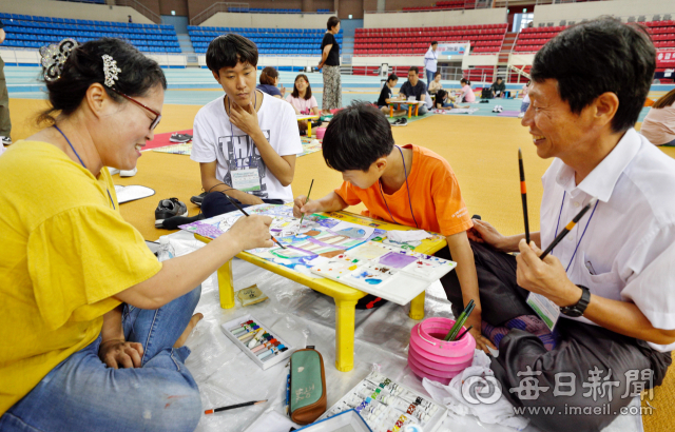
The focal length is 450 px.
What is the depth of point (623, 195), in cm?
93.8
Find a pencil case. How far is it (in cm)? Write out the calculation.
Pixel: (307, 387)
Edge pixels: (306, 424), (308, 348)
Apparent span = √((308 - 306)² + (424 - 348)²) = 76 px
Actual span ≈ 17.8 cm
Depth = focal length × actual span / apparent span = 450 × 17.8 / 76 = 105.4 cm
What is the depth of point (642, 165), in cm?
92.3
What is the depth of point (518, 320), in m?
1.234
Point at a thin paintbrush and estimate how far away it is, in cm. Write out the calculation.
Pixel: (523, 194)
Edge pixels: (519, 149), (528, 243)
Apparent span = √((528 - 519)² + (243 - 149)²) = 94 px
Actual span ≈ 20.2 cm
Depth = focal length × actual span / apparent span = 450 × 20.2 / 94 = 96.7 cm
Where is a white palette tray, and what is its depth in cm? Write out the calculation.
Pixel: (248, 350)
Edge pixels: (225, 322), (286, 358)
Apparent span = √((286 - 225)² + (358 - 322)²) = 71 px
Actual span ≈ 19.0 cm
Depth = focal length × actual span / apparent span = 450 × 19.0 / 71 = 120.4 cm
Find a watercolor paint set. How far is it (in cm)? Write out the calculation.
Pixel: (385, 271)
Edge pixels: (312, 267), (454, 268)
Apparent span = √((454 - 312)² + (268 - 267)²) = 142 px
Actual span ≈ 34.6 cm
Depth = focal length × actual span / apparent span = 450 × 34.6 / 142 = 109.6 cm
